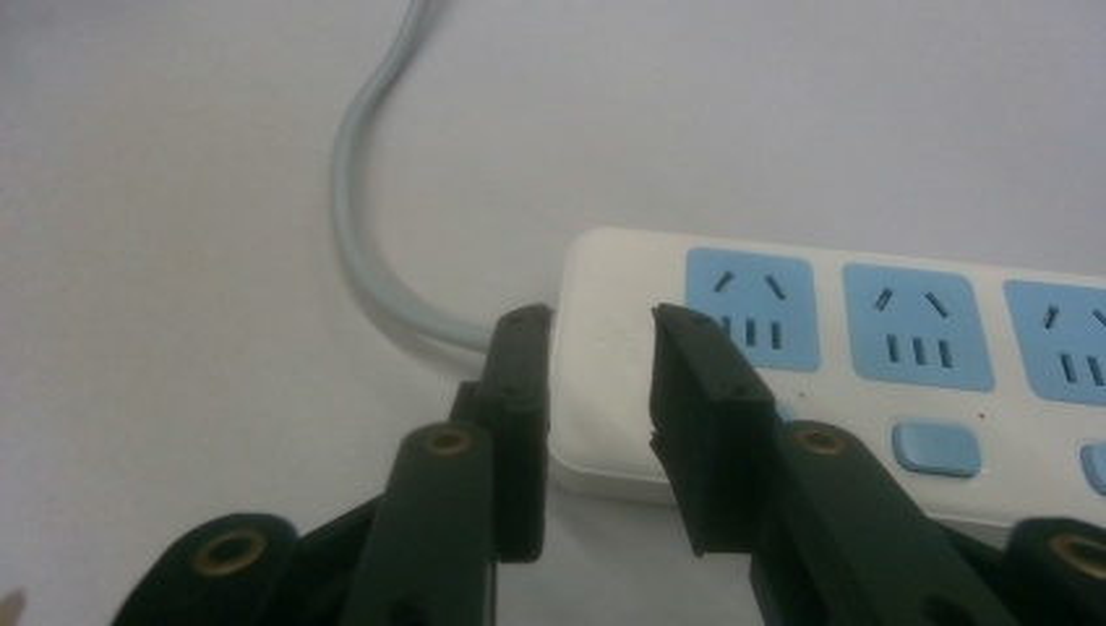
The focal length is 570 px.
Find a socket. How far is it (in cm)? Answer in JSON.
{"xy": [916, 329], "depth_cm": 14.5}
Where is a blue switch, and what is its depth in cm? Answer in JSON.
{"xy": [935, 447], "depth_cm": 12.9}
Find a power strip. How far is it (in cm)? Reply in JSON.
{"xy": [937, 356], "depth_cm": 14.1}
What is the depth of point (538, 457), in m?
0.075
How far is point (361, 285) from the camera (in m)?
0.177
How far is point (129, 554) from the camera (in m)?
0.151
